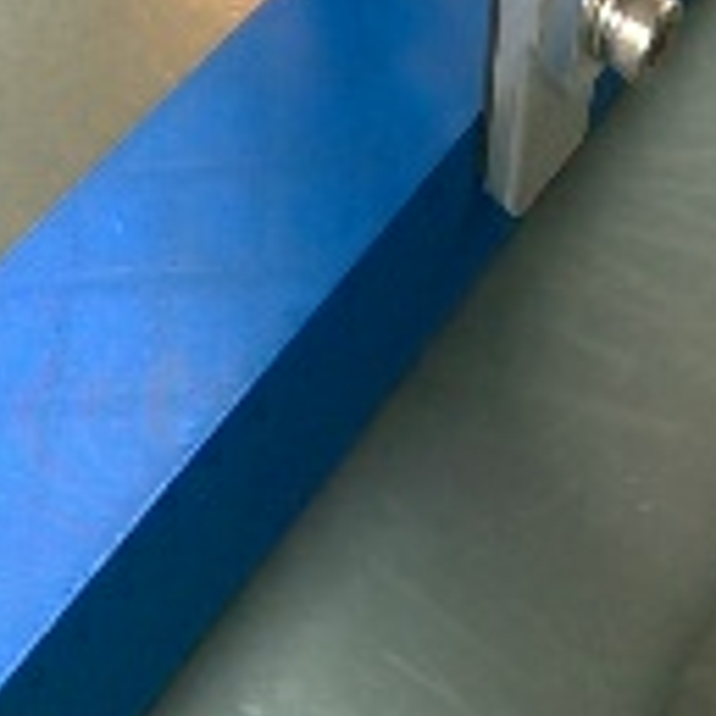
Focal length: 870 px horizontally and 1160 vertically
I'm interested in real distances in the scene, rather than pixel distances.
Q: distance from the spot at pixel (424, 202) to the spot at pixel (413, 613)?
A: 0.050 m
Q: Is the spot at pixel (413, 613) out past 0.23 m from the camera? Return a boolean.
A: false
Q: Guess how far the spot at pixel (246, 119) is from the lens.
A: 0.126 m
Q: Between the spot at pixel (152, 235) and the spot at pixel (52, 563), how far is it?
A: 0.035 m
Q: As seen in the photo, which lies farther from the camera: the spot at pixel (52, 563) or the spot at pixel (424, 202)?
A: the spot at pixel (424, 202)
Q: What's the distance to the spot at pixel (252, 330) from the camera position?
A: 0.113 m
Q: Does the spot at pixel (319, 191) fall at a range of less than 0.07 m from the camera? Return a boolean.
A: false
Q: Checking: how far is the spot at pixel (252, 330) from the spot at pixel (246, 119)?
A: 0.027 m
